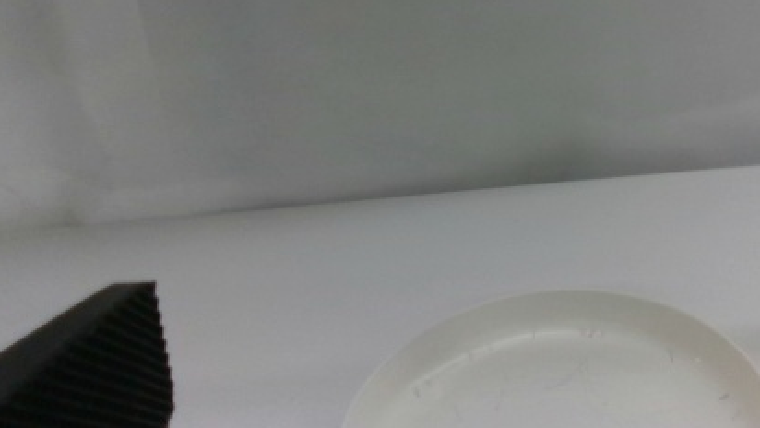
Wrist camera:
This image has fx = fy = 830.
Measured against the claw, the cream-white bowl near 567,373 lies right.
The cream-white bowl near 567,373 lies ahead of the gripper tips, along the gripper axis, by 0.234 m.
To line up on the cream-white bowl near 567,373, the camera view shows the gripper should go down.
